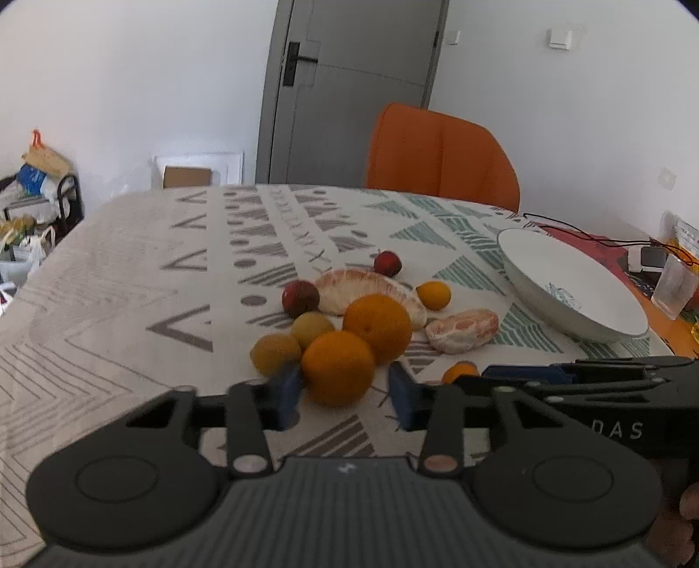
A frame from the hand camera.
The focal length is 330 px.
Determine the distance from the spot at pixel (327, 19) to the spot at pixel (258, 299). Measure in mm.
It's about 1596 mm.

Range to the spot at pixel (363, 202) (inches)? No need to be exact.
Around 17 in.

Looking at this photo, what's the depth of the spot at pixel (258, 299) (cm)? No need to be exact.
Close to 22 cm.

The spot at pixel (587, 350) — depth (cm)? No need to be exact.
Roughly 24 cm.

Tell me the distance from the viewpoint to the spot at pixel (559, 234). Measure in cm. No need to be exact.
55 cm, roughly.

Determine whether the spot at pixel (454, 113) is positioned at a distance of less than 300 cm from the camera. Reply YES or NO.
YES

